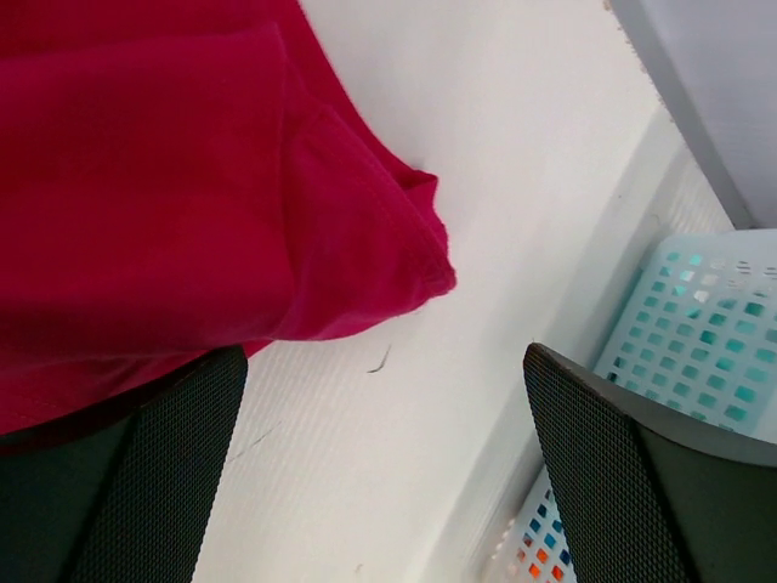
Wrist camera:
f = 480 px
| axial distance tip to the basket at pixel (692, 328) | 69mm |
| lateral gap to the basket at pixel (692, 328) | Right by 168mm |
